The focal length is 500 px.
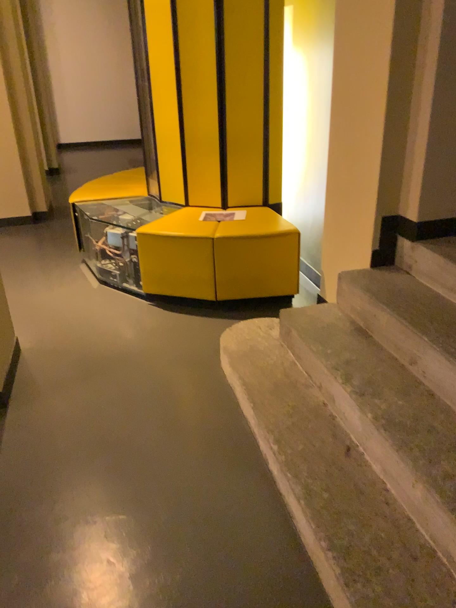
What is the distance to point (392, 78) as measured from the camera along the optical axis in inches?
84.1

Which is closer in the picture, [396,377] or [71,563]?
[71,563]

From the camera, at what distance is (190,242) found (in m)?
3.01

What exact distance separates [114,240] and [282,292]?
1.22 meters

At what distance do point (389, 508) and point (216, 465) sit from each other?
660 mm

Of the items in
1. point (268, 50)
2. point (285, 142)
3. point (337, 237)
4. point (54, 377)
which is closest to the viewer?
point (54, 377)

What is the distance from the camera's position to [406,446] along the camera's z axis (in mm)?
1553

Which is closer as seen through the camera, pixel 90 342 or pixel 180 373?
pixel 180 373

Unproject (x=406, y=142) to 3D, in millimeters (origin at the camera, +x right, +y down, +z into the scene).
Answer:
(790, -683, 2227)

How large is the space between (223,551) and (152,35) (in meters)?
2.98

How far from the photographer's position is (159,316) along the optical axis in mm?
3123

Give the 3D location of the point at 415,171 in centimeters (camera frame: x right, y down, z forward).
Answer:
(83, -56, 222)

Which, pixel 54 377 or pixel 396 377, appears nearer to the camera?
pixel 396 377

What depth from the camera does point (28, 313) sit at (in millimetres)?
3172

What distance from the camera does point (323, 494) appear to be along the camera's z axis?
5.23 feet

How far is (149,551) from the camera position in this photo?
1.59 meters

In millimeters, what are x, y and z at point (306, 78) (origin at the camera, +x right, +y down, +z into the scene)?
(490, -1351, 3113)

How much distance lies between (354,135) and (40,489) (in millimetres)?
2084

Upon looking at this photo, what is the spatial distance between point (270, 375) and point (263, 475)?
0.48 metres

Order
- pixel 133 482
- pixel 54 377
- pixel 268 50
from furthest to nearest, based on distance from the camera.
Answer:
pixel 268 50, pixel 54 377, pixel 133 482

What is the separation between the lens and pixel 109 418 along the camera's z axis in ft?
7.27

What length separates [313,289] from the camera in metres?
3.42

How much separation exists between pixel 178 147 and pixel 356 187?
1.43 m
